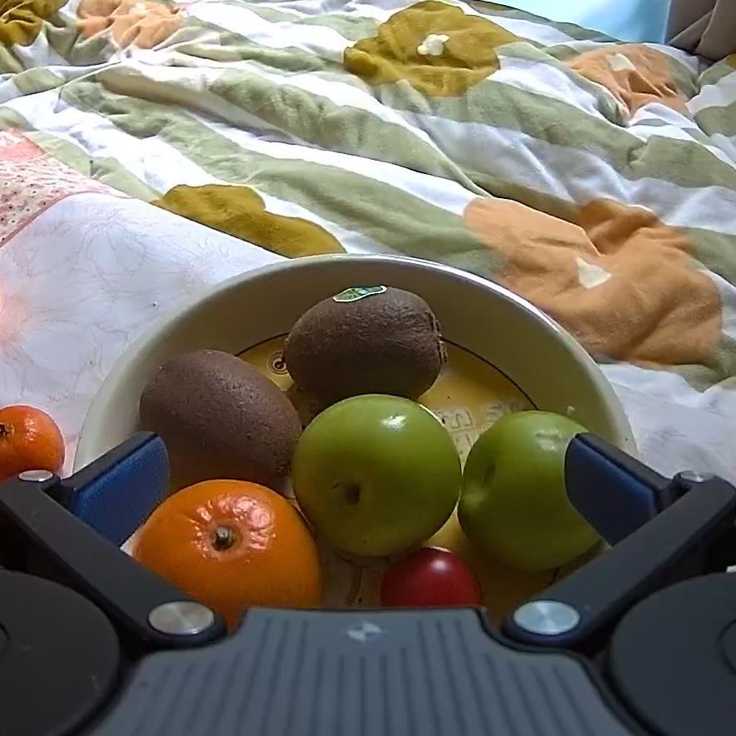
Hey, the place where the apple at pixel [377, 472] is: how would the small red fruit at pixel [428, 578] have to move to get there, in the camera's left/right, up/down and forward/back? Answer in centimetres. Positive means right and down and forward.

-1.6, -3.4, 0.5

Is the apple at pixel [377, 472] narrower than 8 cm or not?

Yes

